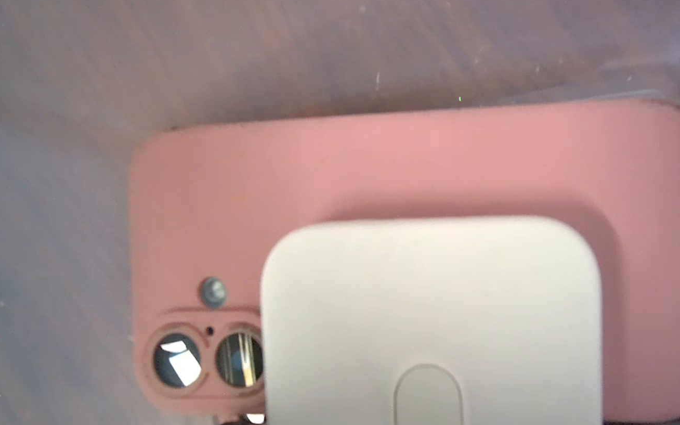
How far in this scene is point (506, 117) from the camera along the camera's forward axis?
85 millimetres

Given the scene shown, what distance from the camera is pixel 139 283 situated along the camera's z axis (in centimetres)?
10.1

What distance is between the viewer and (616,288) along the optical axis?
3.04 inches

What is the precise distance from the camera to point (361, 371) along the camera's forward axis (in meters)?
0.07

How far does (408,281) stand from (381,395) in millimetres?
23

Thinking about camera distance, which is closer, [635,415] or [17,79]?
[635,415]

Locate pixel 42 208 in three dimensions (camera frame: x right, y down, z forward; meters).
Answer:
(-0.104, 0.000, 0.142)

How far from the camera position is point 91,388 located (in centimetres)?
13.5

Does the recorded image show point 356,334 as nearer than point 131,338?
Yes

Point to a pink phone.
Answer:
(368, 174)

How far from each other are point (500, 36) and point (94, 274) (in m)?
0.16

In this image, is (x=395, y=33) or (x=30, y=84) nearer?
(x=395, y=33)

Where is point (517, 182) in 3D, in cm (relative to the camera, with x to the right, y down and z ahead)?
(4.5, -0.7, 8.3)

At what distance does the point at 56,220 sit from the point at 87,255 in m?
0.02

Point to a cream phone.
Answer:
(432, 308)

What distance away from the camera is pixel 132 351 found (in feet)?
0.43

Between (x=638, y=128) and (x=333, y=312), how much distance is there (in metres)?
0.09

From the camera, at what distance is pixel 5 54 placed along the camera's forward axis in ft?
0.48

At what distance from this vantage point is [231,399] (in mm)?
91
